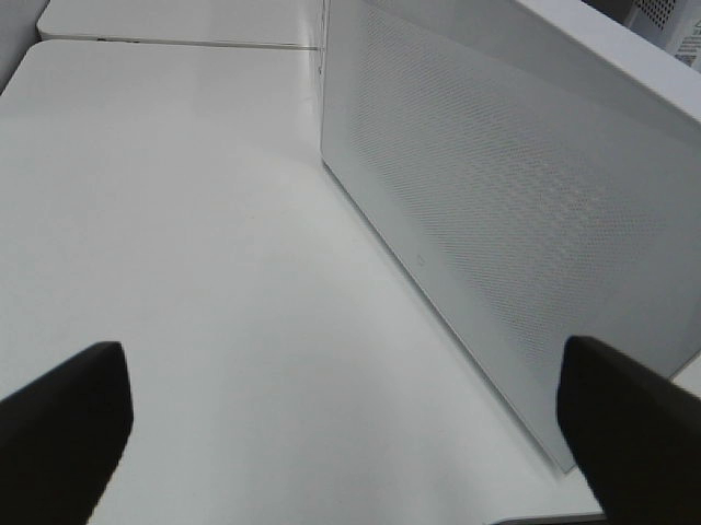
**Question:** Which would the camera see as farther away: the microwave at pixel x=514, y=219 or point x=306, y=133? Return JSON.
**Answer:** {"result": "point x=306, y=133"}

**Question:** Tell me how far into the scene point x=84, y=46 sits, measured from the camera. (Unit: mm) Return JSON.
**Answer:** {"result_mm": 654}

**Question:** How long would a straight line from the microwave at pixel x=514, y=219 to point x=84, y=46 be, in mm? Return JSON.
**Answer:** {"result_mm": 577}

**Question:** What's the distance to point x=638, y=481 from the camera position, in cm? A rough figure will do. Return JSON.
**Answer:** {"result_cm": 9}

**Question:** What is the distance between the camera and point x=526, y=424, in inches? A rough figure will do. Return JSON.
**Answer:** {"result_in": 15}

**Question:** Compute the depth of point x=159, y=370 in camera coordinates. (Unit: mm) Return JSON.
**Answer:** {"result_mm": 383}

